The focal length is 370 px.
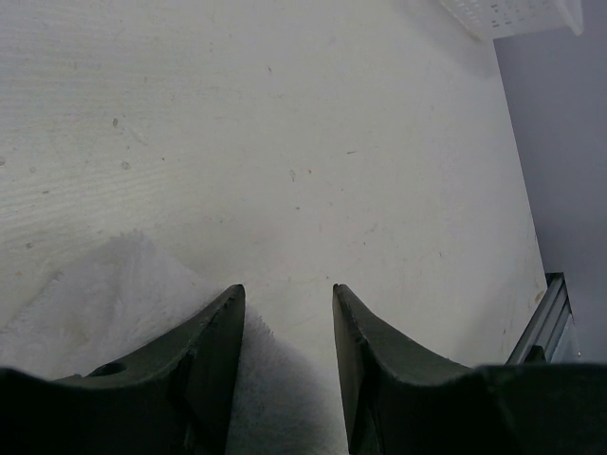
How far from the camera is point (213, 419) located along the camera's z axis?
0.095 meters

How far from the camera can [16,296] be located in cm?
12.8

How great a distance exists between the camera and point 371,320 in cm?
10.5

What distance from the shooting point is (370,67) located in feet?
0.981

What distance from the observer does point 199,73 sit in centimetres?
18.9

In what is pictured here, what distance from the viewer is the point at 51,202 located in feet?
0.454

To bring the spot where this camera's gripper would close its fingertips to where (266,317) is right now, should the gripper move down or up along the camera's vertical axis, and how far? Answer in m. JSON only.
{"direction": "down", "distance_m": 0.022}

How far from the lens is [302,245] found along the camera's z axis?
22.5 centimetres

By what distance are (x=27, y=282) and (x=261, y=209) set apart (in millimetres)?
110

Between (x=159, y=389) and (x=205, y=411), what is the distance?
0.097 ft

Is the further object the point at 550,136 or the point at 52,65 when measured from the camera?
the point at 550,136

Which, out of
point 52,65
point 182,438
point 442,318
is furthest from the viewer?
point 442,318

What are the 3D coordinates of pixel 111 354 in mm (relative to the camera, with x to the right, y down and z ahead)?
(-78, 49, 144)

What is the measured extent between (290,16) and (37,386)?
258mm

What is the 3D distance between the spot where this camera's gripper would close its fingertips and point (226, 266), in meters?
0.052

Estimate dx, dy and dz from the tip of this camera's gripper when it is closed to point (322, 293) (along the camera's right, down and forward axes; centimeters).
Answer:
(1.6, 1.5, 8.3)

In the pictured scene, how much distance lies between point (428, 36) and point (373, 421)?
406 mm

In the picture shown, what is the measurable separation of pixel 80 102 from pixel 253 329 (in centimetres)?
12.8

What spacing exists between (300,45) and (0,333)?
22.2cm

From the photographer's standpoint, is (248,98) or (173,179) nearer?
(173,179)

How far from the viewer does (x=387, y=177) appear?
0.297m

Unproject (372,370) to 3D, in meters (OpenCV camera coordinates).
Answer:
(0.012, 0.027, 0.072)

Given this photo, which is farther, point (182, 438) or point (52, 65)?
point (52, 65)

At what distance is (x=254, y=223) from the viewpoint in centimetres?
20.2

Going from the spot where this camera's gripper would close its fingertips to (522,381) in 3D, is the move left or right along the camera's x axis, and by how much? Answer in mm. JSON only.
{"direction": "right", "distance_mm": 28}

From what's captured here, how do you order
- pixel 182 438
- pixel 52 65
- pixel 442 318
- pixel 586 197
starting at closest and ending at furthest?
pixel 182 438
pixel 52 65
pixel 442 318
pixel 586 197

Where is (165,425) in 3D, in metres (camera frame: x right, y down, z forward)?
(-0.025, 0.033, 0.063)
